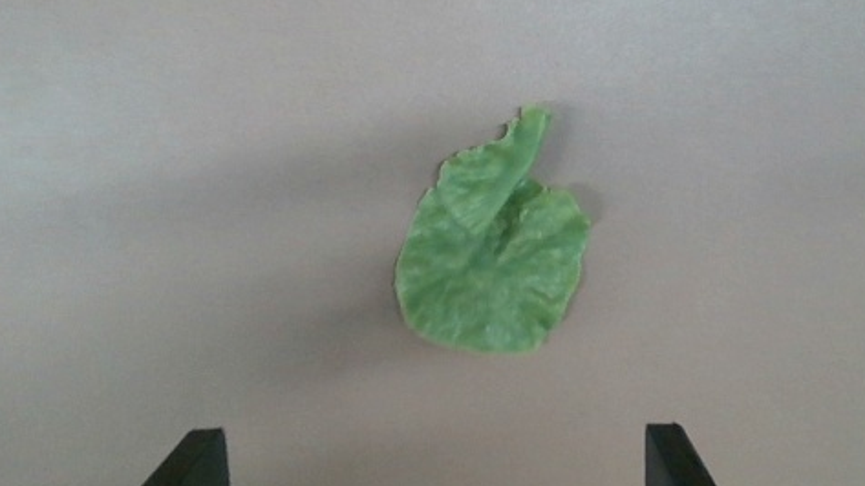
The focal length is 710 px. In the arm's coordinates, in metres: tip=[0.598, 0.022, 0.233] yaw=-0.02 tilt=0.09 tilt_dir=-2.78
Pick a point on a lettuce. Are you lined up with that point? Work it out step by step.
Lettuce: pixel (496, 254)
Where the gripper would land: (498, 222)
Offset right in the picture ≈ -0.002 m
Offset up in the picture ≈ -0.019 m
Picture right, in the arm's axes = (cos(yaw), sin(yaw)) = (cos(-0.02), sin(-0.02)) = (1.000, -0.020)
Picture up, in the arm's axes = (-sin(yaw), cos(yaw)) = (0.020, 1.000)
Move = offset right × picture right + offset up × picture up = -0.002 × (1.000, -0.020) + (-0.019) × (0.020, 1.000) = (-0.002, -0.019) m
Goal = tip + move = (0.598, 0.022) + (-0.002, -0.019) = (0.596, 0.003) m
Distance to move = √((-0.002)² + (-0.019)²) = 0.019 m
Lined up (within 0.02 m)? 0.019 < 0.02, so yes
